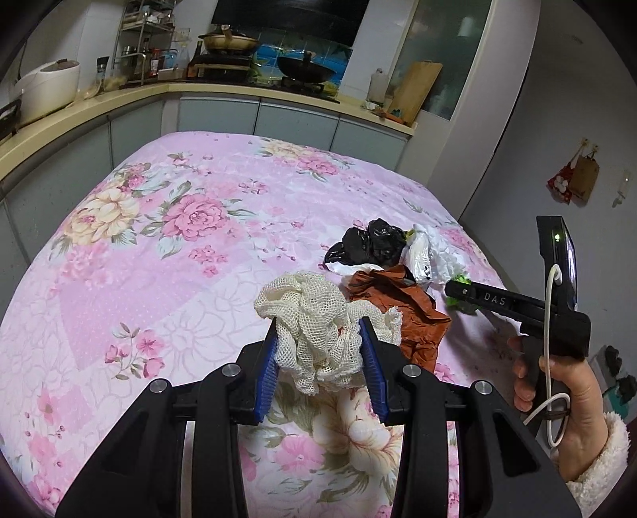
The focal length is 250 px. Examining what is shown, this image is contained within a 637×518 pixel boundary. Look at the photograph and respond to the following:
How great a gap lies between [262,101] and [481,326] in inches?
42.65

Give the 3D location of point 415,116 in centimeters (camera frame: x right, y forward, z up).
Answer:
(48.8, 100.5, 74.6)

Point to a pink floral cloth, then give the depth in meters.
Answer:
(167,247), 0.201 meters

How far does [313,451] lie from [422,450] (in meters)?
0.103

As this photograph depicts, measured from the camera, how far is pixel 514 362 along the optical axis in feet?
0.660

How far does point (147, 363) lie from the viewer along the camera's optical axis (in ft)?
0.403

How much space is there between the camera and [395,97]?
1118 mm

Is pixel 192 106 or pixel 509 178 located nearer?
pixel 192 106

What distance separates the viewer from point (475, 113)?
74.2 cm

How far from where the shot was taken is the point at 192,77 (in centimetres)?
94.7

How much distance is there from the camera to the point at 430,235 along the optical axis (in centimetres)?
26.5

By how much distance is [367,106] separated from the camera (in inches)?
51.87

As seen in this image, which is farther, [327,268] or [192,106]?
[192,106]

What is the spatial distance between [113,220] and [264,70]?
1493 millimetres

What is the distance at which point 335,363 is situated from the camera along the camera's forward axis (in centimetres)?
10.2

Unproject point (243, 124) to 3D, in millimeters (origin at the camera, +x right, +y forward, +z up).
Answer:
(-327, 915, 612)

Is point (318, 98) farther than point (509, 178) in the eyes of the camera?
No

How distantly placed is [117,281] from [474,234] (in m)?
2.719
